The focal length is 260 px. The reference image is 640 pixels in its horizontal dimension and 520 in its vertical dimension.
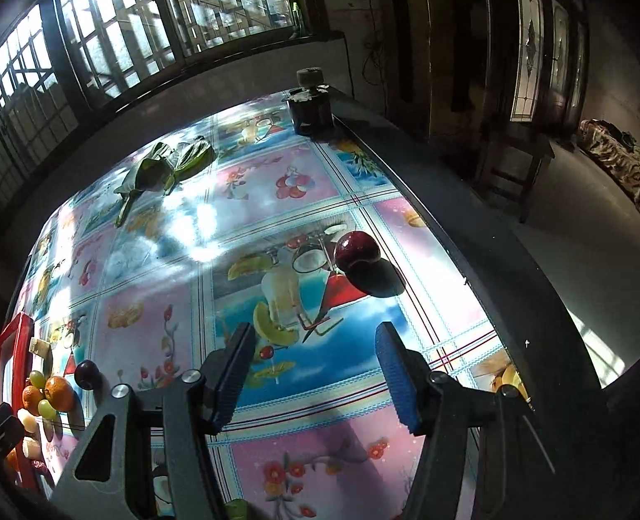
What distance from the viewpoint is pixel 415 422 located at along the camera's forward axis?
6.2cm

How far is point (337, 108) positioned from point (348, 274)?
0.301 m

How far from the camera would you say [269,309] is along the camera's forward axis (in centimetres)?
16.7

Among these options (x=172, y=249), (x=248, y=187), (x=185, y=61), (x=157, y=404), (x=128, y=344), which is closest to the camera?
(x=157, y=404)

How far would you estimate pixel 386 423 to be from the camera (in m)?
0.112

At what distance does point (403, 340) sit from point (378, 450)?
0.066 meters

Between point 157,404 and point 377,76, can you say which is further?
point 377,76

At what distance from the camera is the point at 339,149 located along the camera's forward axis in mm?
280

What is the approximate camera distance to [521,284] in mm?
135

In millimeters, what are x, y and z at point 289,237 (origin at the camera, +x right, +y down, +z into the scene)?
(-25, -18, 204)

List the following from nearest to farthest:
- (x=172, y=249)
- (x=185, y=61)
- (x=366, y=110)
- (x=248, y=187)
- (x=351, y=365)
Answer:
(x=351, y=365)
(x=172, y=249)
(x=248, y=187)
(x=366, y=110)
(x=185, y=61)

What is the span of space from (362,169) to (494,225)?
139mm

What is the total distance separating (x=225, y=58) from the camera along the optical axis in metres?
0.810

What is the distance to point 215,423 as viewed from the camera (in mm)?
60

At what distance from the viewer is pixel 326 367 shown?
138mm

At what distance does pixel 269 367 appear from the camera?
14.2 centimetres

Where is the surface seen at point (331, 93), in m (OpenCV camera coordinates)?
(0.023, -0.309, 0.402)

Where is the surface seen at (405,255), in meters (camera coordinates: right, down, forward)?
(0.061, -0.003, 0.176)

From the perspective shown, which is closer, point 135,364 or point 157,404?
point 157,404

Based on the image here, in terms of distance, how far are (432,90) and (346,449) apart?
126.5 cm

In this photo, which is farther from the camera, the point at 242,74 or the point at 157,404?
the point at 242,74

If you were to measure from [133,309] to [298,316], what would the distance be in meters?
0.158

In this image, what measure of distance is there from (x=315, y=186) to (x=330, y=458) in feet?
0.725
